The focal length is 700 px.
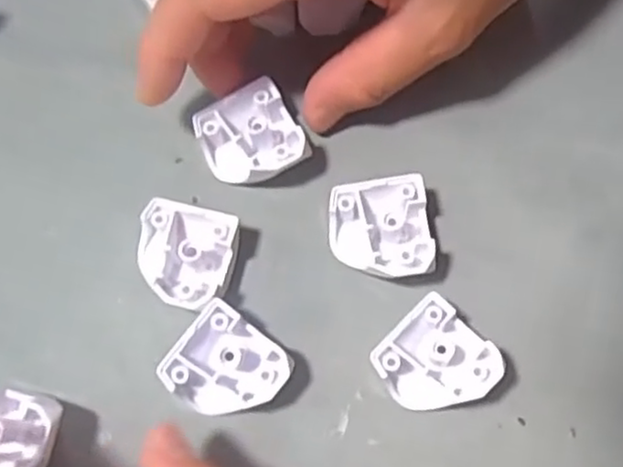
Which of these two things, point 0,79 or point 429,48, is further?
point 0,79

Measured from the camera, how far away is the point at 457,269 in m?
0.229

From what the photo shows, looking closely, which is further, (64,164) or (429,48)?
(64,164)

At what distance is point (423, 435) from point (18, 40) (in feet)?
0.635

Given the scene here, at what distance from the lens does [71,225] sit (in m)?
0.233

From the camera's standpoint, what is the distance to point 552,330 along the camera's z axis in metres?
0.222

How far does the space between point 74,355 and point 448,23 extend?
0.497ft

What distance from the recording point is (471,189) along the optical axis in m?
0.236

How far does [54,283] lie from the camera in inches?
8.89

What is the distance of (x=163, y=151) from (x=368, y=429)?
0.380 feet

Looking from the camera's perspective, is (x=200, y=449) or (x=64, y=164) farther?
(x=64, y=164)

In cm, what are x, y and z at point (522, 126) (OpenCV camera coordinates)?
(7.2, -3.6, 23.9)

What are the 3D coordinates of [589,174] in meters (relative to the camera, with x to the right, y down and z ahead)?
(0.094, -0.020, 0.236)

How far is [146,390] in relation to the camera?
21.5 cm

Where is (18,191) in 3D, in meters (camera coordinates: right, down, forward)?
(-0.099, -0.014, 0.236)

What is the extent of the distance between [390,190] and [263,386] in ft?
0.240

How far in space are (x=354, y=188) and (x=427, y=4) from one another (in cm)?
5.8

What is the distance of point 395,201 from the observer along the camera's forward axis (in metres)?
0.221

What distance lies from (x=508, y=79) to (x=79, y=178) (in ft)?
0.500

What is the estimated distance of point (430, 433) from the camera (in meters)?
0.213

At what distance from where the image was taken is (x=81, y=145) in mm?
242
